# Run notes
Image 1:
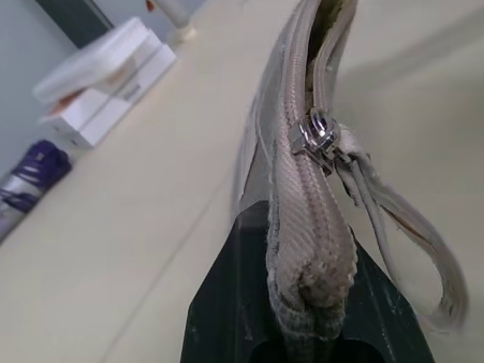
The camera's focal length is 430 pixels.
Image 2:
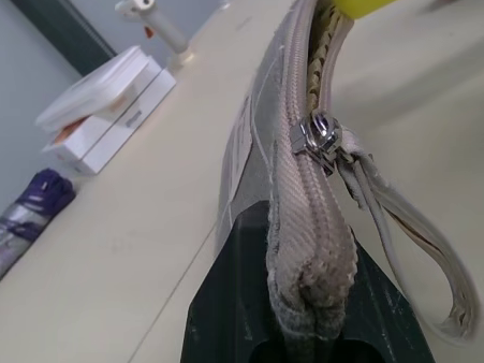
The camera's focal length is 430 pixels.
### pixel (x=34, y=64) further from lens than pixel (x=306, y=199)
Yes

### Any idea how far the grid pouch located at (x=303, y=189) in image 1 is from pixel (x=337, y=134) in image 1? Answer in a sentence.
They're about 1.5 cm apart.

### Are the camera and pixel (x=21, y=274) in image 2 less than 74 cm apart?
Yes

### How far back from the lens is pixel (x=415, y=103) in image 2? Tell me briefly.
Roughly 23.1 cm from the viewpoint.

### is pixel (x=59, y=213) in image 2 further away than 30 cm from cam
Yes

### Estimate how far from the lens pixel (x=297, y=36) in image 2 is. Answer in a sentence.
It's 10.3 cm away.

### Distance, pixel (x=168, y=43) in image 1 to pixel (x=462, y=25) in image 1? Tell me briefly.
roughly 51.7 cm

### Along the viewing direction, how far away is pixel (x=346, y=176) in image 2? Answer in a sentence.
I'd estimate 8.0 cm.

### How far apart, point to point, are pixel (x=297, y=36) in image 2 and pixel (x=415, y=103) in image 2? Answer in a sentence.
It's about 15.2 cm.

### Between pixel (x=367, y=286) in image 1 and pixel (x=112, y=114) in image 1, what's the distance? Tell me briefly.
Somewhere around 52.6 cm.

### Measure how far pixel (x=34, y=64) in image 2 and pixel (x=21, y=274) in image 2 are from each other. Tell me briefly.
Approximately 58.7 cm.

